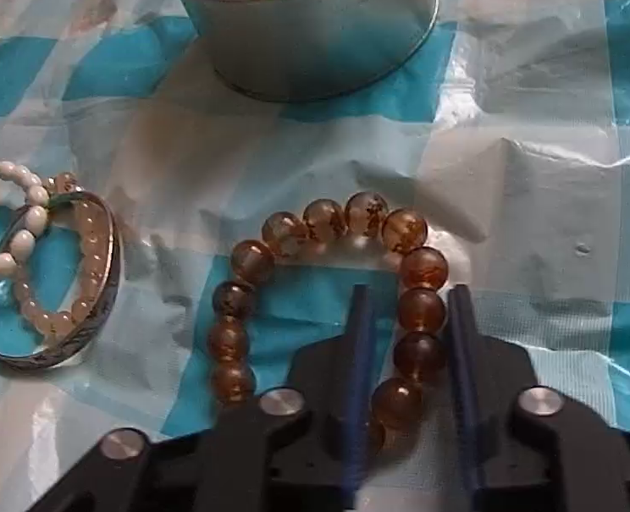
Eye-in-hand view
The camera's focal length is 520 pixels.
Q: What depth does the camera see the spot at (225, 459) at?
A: The depth is 0.070m.
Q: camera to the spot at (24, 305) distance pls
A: Estimated at 0.159m.
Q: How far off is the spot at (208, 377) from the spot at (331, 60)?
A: 0.106m
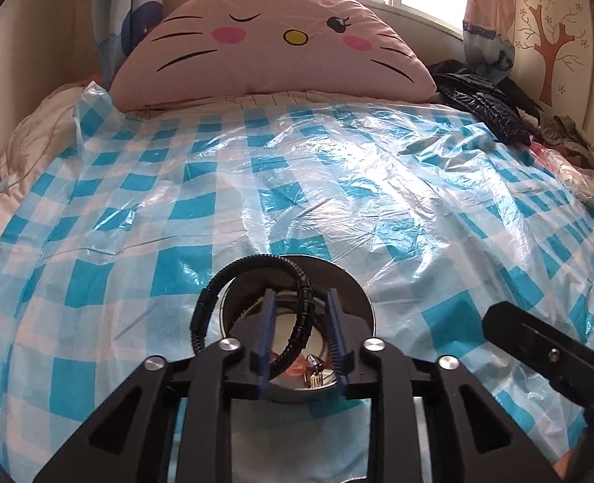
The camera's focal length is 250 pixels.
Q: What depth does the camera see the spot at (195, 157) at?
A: The depth is 0.405m.
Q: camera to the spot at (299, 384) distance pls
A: Estimated at 0.148m.
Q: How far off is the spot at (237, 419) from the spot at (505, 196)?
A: 0.453m
